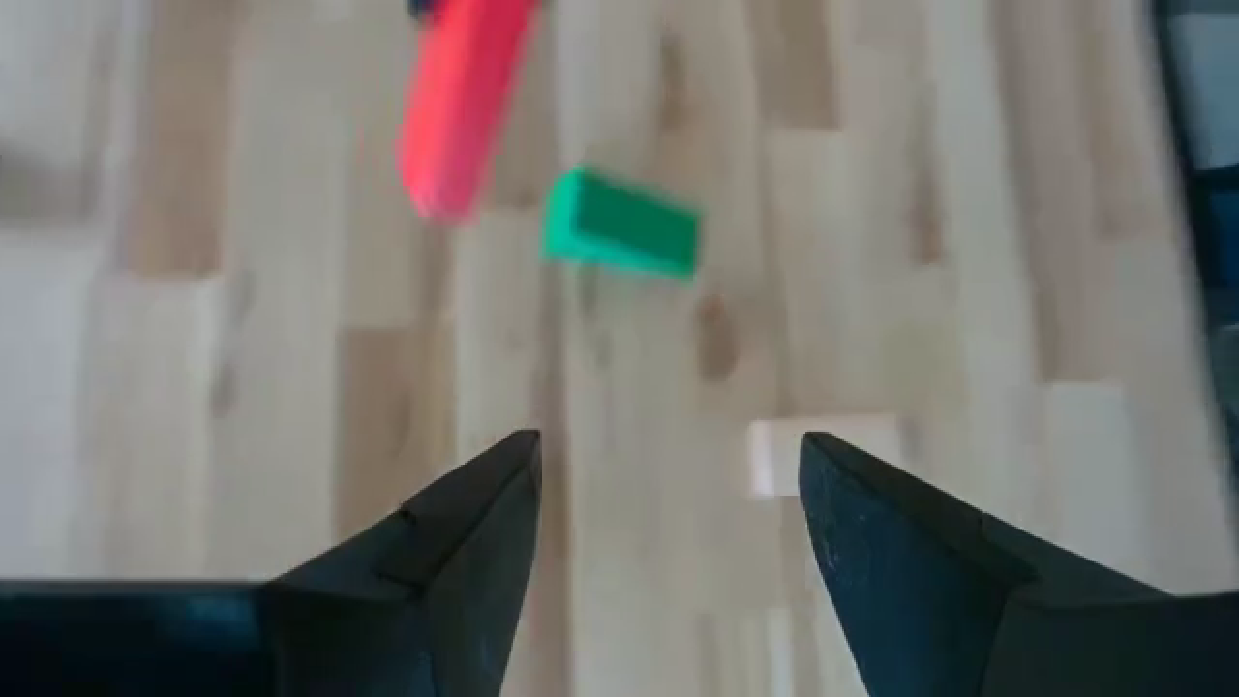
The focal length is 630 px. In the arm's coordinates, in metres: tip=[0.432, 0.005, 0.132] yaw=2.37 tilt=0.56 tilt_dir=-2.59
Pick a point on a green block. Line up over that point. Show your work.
Green block: at (616, 225)
Going straight down, the gripper lands at: (596, 473)
Error right in the picture: about 0.006 m
Error up in the picture: about 0.096 m
Picture right, in the arm's axes = (cos(yaw), sin(yaw)) = (cos(2.37), sin(2.37)) = (-0.717, 0.697)
Picture up, in the arm's axes = (-sin(yaw), cos(yaw)) = (-0.697, -0.717)
Move = error right * picture right + error up * picture up = 0.006 * (-0.717, 0.697) + 0.096 * (-0.697, -0.717) = (-0.071, -0.065) m
New position = tip + move = (0.432, 0.005) + (-0.071, -0.065) = (0.361, -0.060) m
Length of the move = sqrt((-0.071)^2 + (-0.065)^2) = 0.096 m
Lined up already (within 0.02 m)? 0.096 >= 0.02, so no
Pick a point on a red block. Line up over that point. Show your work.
Red block: at (475, 37)
Going straight down, the gripper lands at: (596, 473)
Error right in the picture: about -0.041 m
Error up in the picture: about 0.095 m
Picture right, in the arm's axes = (cos(yaw), sin(yaw)) = (cos(2.37), sin(2.37)) = (-0.717, 0.697)
Picture up, in the arm's axes = (-sin(yaw), cos(yaw)) = (-0.697, -0.717)
Move = error right * picture right + error up * picture up = -0.041 * (-0.717, 0.697) + 0.095 * (-0.697, -0.717) = (-0.037, -0.097) m
New position = tip + move = (0.432, 0.005) + (-0.037, -0.097) = (0.395, -0.092) m
Length of the move = sqrt((-0.037)^2 + (-0.097)^2) = 0.104 m
Lined up already (within 0.02 m)? 0.104 >= 0.02, so no
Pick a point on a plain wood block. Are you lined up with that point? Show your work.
Plain wood block: at (872, 432)
Going straight down, the gripper lands at: (596, 473)
Error right in the picture: about 0.113 m
Error up in the picture: about 0.016 m
Picture right, in the arm's axes = (cos(yaw), sin(yaw)) = (cos(2.37), sin(2.37)) = (-0.717, 0.697)
Picture up, in the arm's axes = (-sin(yaw), cos(yaw)) = (-0.697, -0.717)
Move = error right * picture right + error up * picture up = 0.113 * (-0.717, 0.697) + 0.016 * (-0.697, -0.717) = (-0.092, 0.067) m
New position = tip + move = (0.432, 0.005) + (-0.092, 0.067) = (0.340, 0.072) m
Length of the move = sqrt((-0.092)^2 + 0.067^2) = 0.114 m
Lined up (within 0.02 m)? 0.114 >= 0.02, so no
